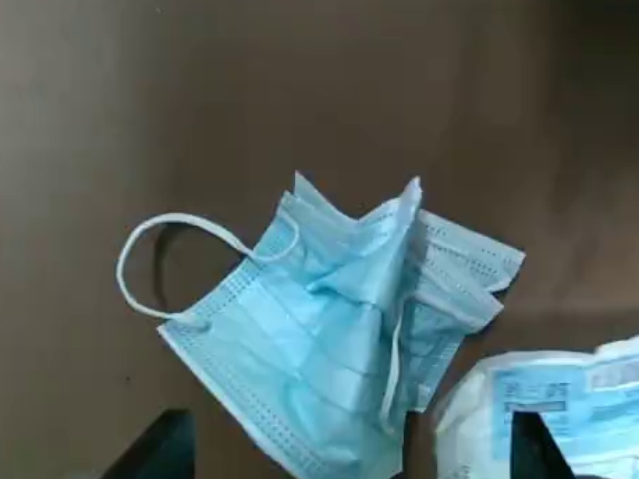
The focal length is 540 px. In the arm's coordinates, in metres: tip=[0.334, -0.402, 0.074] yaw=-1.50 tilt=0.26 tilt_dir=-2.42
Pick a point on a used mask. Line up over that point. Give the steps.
Used mask: at (341, 336)
Going straight down, the gripper lands at: (349, 379)
Gap right in the image ≈ -0.001 m
Gap up in the image ≈ 0.009 m
Image right, in the arm's axes = (cos(yaw), sin(yaw)) = (cos(-1.50), sin(-1.50)) = (0.071, -0.997)
Image up, in the arm's axes = (-sin(yaw), cos(yaw)) = (0.997, 0.071)
Move = gap right · image right + gap up · image up = -0.001 · (0.071, -0.997) + 0.009 · (0.997, 0.071) = (0.009, 0.002) m
Goal = tip + move = (0.334, -0.402) + (0.009, 0.002) = (0.343, -0.400) m
Distance to move = √(0.009² + 0.002²) = 0.009 m
Lined up before moving (within 0.02 m)? 0.009 < 0.02, so yes
